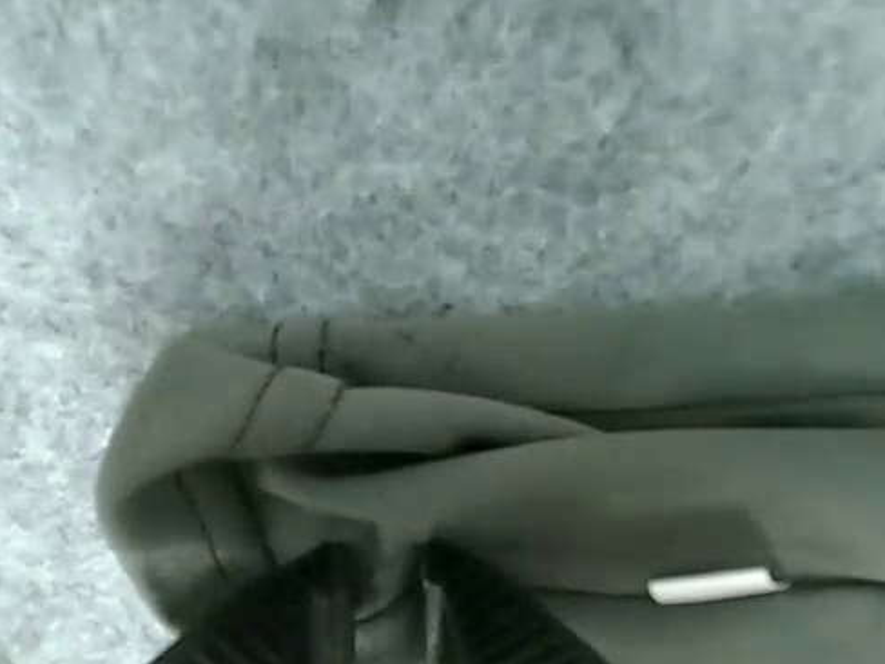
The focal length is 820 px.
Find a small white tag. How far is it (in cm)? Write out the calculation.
Position in the image: (731, 583)
Edges: (650, 594), (774, 579)
Span in the image = √((774 - 650)² + (594 - 579)²) = 125 px
Physical span ≈ 1.7 cm
Distance from the camera = focal length · physical span / span in the image = 820 · 1.7 / 125 = 11.2 cm
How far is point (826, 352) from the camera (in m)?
0.108
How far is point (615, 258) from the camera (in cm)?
11.9
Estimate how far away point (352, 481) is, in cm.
11.4
